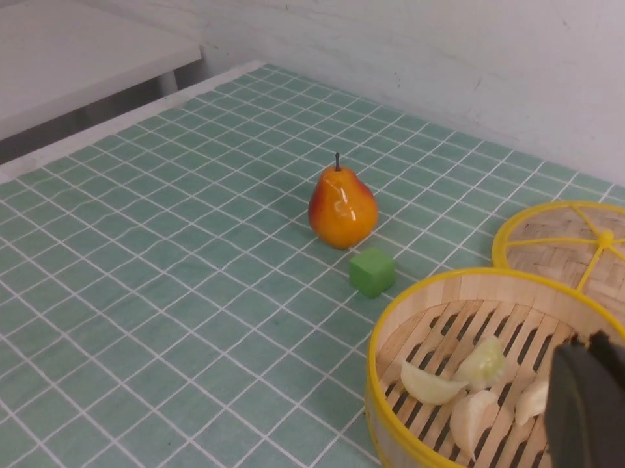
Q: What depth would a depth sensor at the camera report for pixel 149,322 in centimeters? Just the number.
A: 63.0
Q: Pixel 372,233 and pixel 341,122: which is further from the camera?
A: pixel 341,122
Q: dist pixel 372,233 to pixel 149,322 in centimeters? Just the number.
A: 27.2
